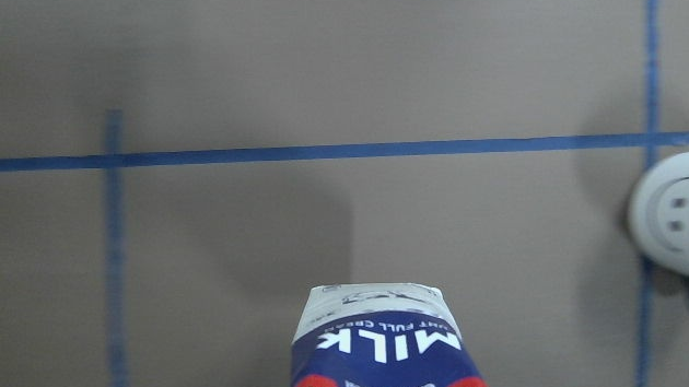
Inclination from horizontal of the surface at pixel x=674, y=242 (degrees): 77
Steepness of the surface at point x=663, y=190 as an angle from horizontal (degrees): 69
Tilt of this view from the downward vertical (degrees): 3
